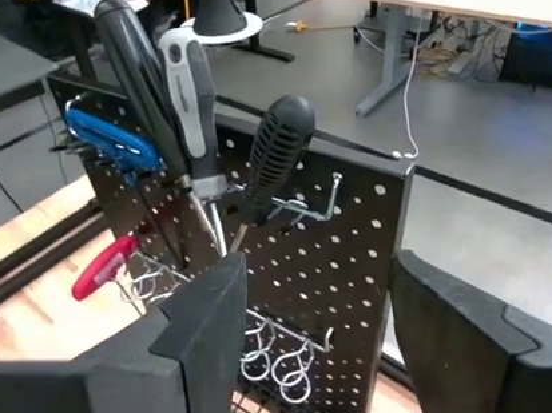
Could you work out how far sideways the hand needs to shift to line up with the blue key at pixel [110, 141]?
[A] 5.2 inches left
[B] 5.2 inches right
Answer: A
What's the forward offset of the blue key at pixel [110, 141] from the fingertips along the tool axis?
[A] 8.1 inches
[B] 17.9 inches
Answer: A
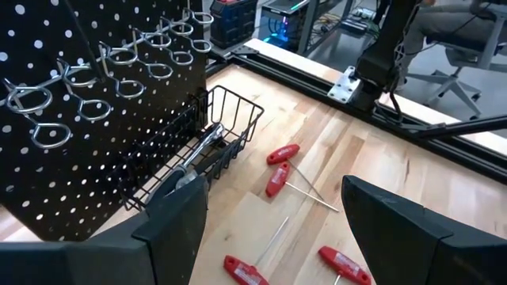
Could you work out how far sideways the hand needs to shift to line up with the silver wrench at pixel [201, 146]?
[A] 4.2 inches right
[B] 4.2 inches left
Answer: B
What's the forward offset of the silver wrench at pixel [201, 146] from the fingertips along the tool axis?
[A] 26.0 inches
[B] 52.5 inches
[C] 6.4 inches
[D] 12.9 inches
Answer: D
